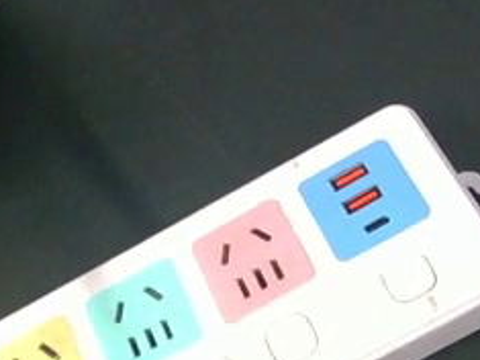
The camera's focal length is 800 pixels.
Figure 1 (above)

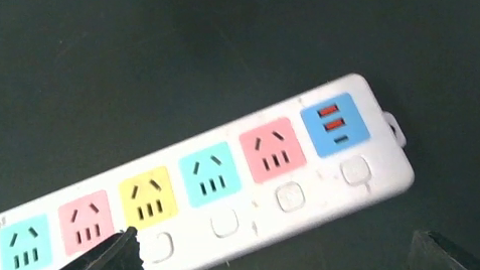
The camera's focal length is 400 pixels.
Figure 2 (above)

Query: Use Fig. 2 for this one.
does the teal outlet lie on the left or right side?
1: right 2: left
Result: 2: left
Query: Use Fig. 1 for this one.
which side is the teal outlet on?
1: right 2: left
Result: 2: left
